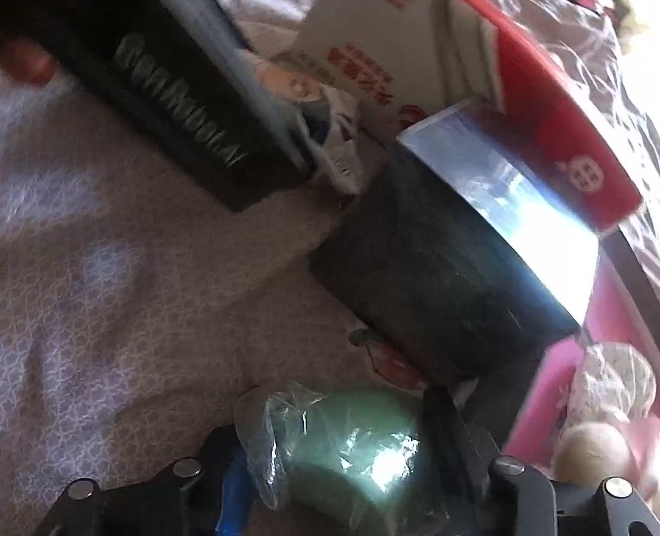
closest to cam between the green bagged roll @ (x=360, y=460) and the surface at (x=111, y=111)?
green bagged roll @ (x=360, y=460)

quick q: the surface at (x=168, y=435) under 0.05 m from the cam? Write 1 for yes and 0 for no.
0

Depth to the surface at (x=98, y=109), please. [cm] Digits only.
11.7

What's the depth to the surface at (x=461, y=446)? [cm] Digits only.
8.0

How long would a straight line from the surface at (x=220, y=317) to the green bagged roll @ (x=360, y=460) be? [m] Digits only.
0.056

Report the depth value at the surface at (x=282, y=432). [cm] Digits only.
8.6

